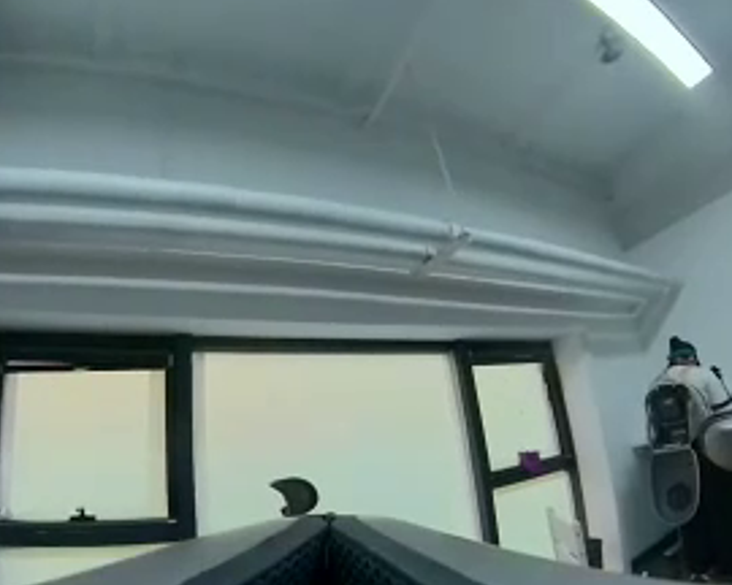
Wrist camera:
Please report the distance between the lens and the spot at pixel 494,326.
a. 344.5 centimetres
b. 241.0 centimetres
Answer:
b
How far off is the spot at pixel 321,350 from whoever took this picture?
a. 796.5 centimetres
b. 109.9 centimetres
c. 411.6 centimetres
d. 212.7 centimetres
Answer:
d
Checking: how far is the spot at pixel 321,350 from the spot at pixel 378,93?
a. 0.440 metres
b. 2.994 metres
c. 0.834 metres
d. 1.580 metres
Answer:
d
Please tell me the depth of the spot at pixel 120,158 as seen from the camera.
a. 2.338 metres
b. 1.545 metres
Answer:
b
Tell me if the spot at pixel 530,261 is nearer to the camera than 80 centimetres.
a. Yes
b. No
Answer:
b
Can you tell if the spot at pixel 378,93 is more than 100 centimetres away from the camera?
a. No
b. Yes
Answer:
b
